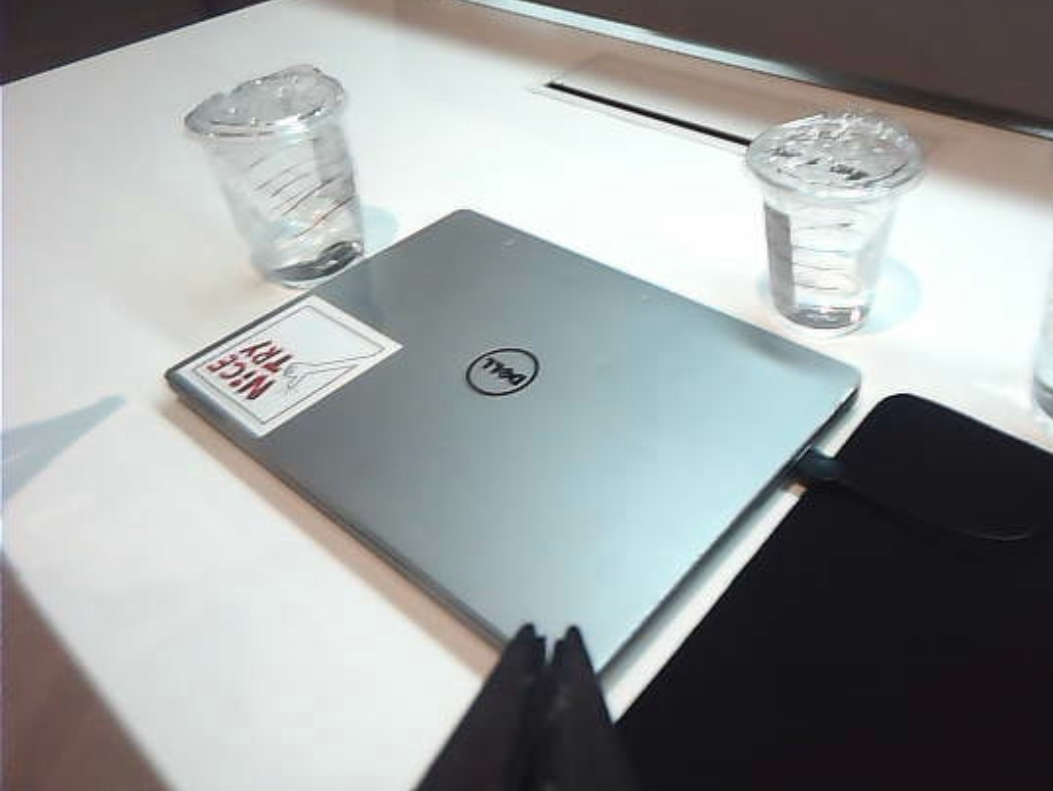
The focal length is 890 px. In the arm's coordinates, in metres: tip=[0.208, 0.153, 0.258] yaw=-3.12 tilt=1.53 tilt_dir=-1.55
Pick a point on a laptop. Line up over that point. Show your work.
Laptop: pixel (537, 427)
Where the gripper would land: below the image
Gap right in the image ≈ -0.055 m
Gap up in the image ≈ 0.285 m
Image right, in the arm's axes = (cos(yaw), sin(yaw)) = (cos(-3.12), sin(-3.12)) = (-1.000, -0.022)
Image up, in the arm's axes = (-sin(yaw), cos(yaw)) = (0.022, -1.000)
Move = gap right × image right + gap up × image up = -0.055 × (-1.000, -0.022) + 0.285 × (0.022, -1.000) = (0.061, -0.284) m
Target = tip + move = (0.208, 0.153) + (0.061, -0.284) = (0.269, -0.131) m
Distance to move = √(0.061² + (-0.284)²) = 0.290 m
Lined up before the move (within 0.02 m)? 0.290 ≥ 0.02, so no
